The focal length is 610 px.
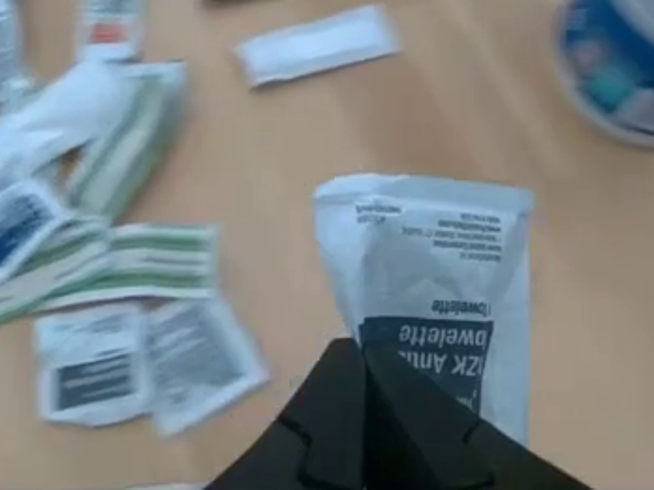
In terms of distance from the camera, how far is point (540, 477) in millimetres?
62

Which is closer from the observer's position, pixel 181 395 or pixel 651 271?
pixel 181 395

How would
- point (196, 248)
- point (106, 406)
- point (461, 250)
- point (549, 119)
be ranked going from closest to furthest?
point (461, 250)
point (106, 406)
point (196, 248)
point (549, 119)

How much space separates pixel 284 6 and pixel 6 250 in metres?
0.20

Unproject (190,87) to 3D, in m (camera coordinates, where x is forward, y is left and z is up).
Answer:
(0.328, 0.073, 0.084)

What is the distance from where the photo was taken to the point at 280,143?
318mm

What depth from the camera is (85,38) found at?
33.4cm

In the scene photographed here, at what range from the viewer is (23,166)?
301 mm

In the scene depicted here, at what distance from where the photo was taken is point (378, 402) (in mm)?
84

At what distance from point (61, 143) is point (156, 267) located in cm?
8.3

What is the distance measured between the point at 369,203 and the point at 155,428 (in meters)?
0.19

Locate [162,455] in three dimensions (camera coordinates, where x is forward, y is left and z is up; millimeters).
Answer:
(261, 72, -92)

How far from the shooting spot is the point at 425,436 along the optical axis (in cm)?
7.1

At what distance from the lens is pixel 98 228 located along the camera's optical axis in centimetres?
29.1

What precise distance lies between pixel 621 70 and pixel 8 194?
0.30 m

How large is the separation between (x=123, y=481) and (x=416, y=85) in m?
0.24

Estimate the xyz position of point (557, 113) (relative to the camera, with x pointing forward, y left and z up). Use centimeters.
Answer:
(33.2, -12.1, 6.9)

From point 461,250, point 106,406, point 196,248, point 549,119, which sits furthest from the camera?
point 549,119

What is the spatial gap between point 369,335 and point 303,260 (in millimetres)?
183

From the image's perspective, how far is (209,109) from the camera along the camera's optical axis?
0.32m

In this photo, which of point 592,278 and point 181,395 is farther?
point 592,278

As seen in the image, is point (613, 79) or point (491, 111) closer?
point (613, 79)

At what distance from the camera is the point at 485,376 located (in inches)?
4.68
